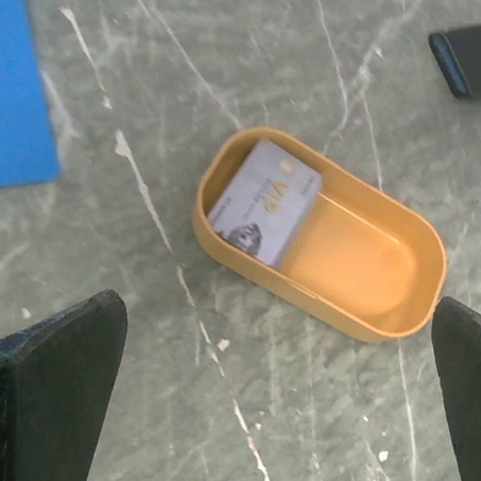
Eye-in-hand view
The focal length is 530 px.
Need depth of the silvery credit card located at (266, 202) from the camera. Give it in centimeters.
Its depth is about 37.7 cm.
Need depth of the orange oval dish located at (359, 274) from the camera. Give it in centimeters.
Its depth is about 41.9 cm.
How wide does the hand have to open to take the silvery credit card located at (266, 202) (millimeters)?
About 58 mm, judging by the image.
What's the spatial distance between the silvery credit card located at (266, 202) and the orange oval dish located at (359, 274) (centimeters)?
roughly 9.8 cm
